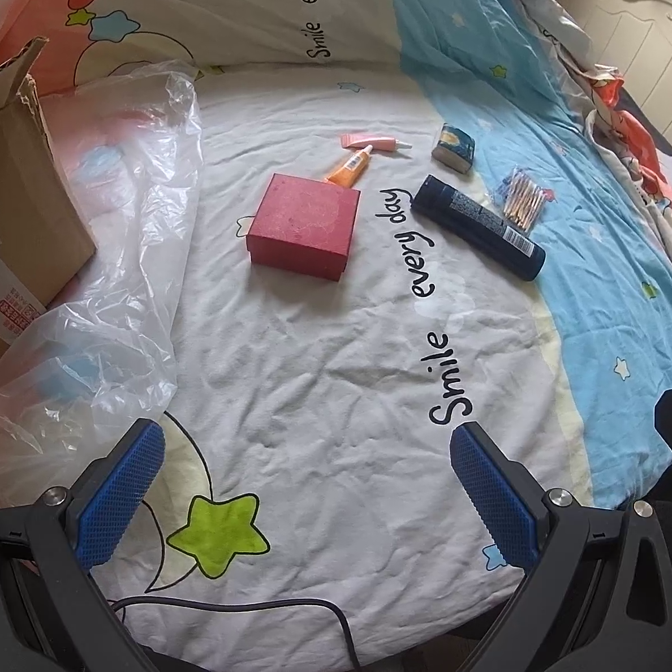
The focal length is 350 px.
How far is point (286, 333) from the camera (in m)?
0.23
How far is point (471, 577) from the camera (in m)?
0.17
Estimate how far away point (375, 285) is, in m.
0.26
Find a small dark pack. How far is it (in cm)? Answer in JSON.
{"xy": [453, 147], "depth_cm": 31.5}
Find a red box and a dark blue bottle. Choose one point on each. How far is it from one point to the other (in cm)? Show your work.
Red box: at (304, 234), depth ≈ 22.8 cm
Dark blue bottle: at (479, 225), depth ≈ 26.9 cm
Difference in the image plane ≈ 15.5 cm
Depth difference = 26.9 - 22.8 = 4.1 cm
Total distance = √(difference in the image plane² + depth difference²) = √(15.5² + 4.1²) = 16.0 cm
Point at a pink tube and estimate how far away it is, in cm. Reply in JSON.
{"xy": [371, 142], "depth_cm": 32.2}
